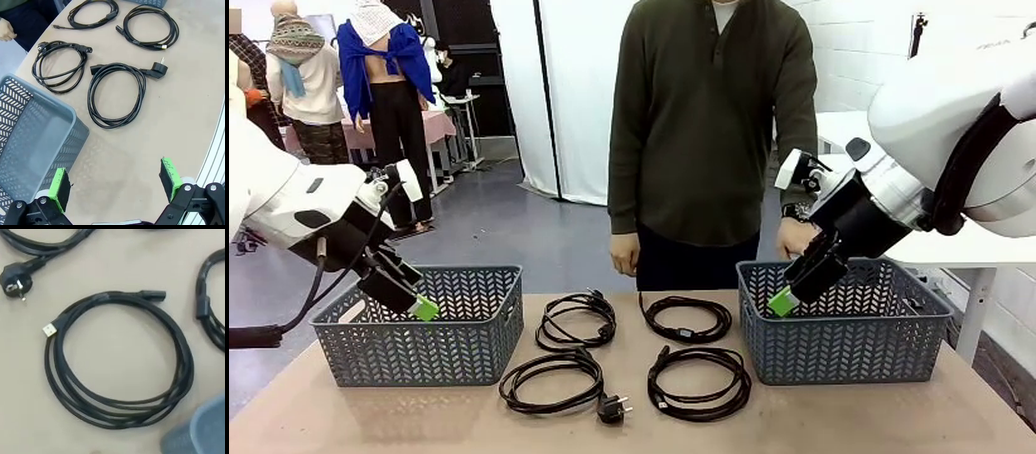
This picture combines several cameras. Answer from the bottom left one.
- the large coil at (119,359) width, estimated: 16.7 centimetres
